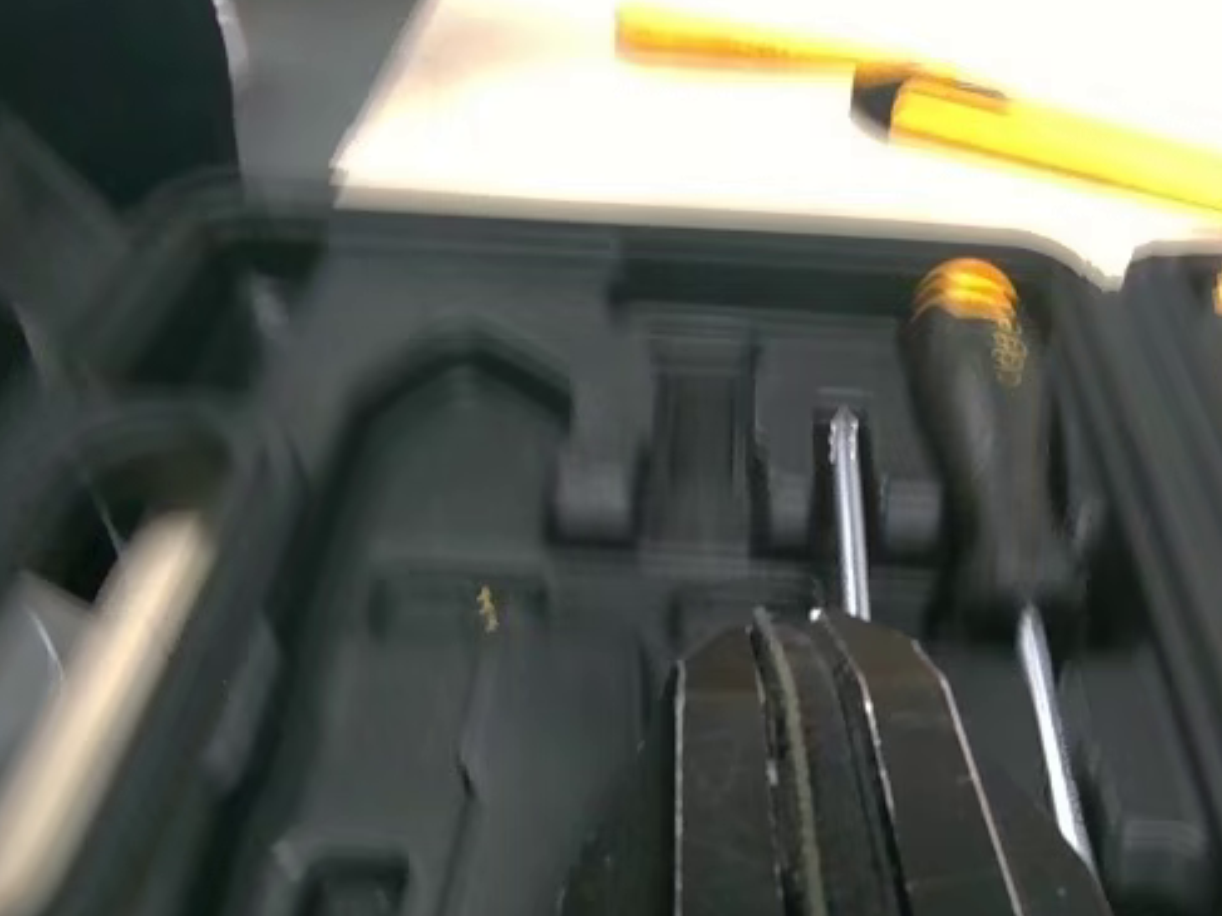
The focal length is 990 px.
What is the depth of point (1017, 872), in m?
0.062
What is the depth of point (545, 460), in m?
0.181
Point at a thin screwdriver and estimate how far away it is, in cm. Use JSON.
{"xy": [977, 382], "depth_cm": 17.7}
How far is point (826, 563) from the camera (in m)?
0.165
